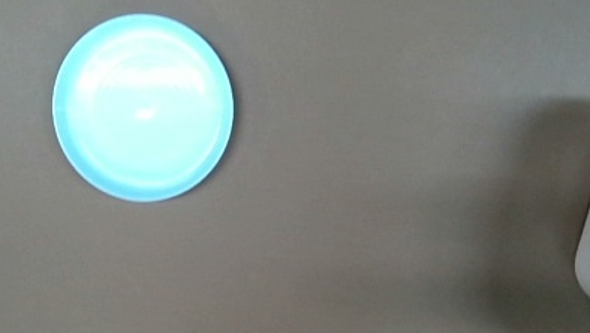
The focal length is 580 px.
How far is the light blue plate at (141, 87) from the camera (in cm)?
58.3
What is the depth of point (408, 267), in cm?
61.6
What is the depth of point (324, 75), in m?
0.59
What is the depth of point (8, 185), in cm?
62.4
